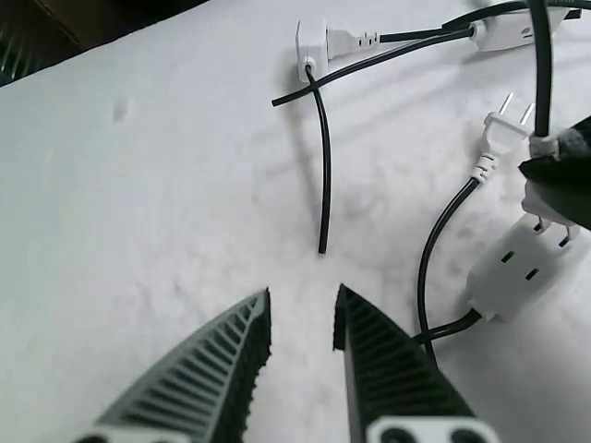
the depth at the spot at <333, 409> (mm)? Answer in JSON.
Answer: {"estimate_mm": 178}
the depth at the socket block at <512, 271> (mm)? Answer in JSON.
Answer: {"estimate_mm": 174}
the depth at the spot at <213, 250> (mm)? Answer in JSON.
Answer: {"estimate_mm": 228}
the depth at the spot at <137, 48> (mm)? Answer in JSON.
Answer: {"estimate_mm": 320}
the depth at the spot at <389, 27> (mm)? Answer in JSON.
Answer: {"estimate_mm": 264}
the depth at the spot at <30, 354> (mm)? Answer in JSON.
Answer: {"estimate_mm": 228}
